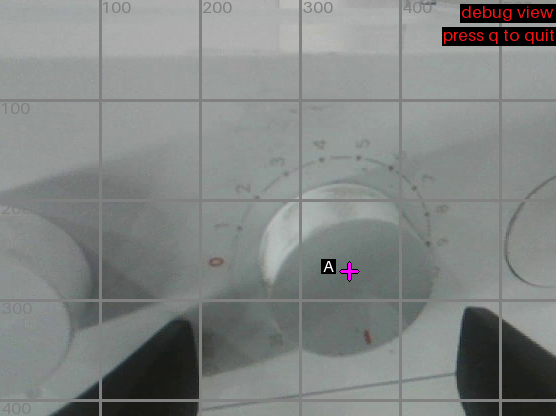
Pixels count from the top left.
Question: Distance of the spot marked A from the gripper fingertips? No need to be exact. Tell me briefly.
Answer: Something like 3 centimetres.

